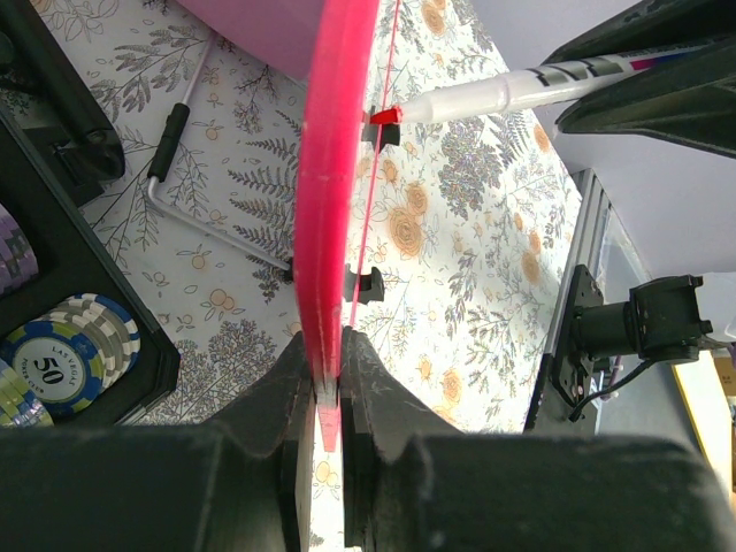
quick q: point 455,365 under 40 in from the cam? Yes.
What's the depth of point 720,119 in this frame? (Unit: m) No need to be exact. Roughly 0.15 m.
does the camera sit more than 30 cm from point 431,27 Yes.
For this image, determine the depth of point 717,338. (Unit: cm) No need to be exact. Maybe 50 cm.
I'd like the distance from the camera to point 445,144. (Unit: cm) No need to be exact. Close to 52 cm.
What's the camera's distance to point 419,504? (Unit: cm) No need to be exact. Close to 3 cm.
